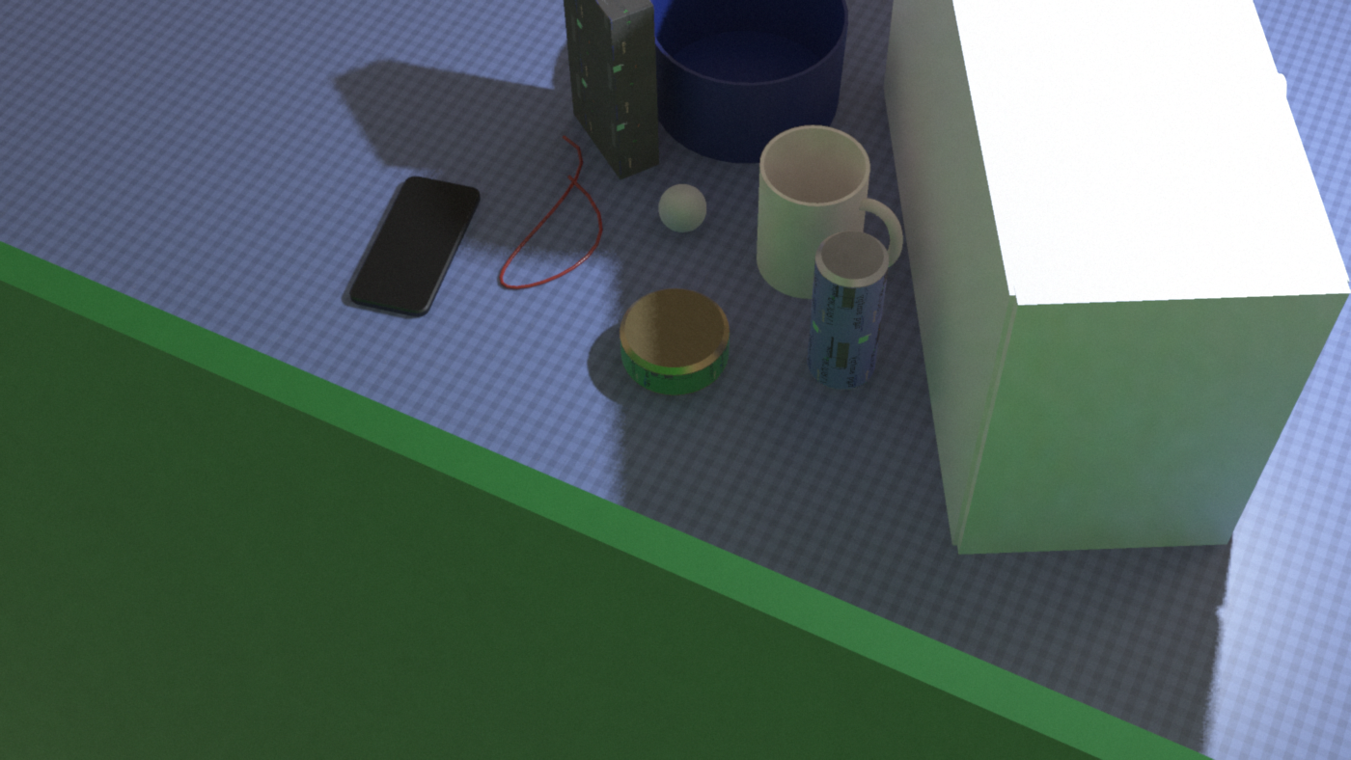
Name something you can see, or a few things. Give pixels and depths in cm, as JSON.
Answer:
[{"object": "phone", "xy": [415, 246], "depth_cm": 139.3}, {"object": "box", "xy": [615, 79], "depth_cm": 134.8}]

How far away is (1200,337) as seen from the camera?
102.0 centimetres

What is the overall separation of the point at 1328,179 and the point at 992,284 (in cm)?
53.8

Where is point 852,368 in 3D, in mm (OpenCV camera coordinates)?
(135, -8, 1285)

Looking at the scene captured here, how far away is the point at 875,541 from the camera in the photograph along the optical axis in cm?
123.1

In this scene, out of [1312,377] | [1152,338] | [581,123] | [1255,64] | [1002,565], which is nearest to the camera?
[1152,338]

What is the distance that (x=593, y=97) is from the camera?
141.6cm

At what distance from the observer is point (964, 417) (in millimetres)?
1159

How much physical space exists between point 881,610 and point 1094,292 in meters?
0.31

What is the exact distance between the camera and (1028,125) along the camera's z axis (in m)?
1.07

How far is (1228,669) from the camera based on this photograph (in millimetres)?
1167

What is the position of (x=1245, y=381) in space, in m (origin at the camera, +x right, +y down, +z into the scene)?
(0.357, 0.001, 1.060)

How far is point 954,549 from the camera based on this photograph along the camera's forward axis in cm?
122.6

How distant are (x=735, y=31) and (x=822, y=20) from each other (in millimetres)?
94

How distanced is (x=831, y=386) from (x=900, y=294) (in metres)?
0.11

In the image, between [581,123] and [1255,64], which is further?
[581,123]

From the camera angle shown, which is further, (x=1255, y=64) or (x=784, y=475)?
(x=784, y=475)

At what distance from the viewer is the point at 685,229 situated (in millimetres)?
1389
